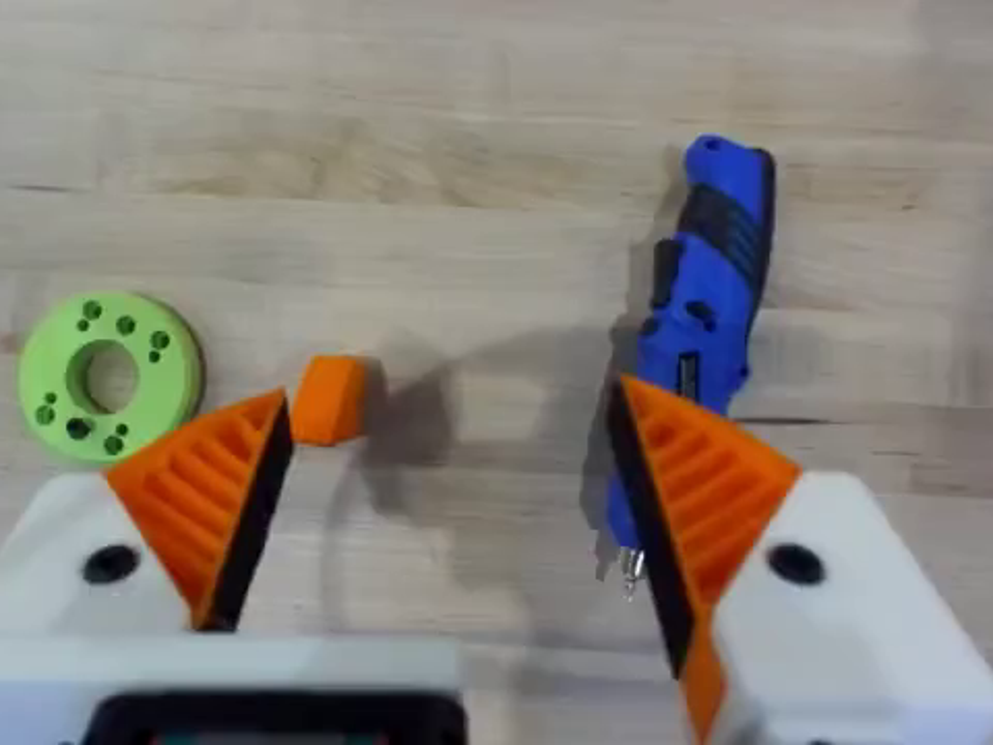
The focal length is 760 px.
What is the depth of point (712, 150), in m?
0.372
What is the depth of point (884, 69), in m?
0.400
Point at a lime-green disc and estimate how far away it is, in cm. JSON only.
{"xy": [94, 435], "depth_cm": 37.9}
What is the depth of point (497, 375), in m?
0.396
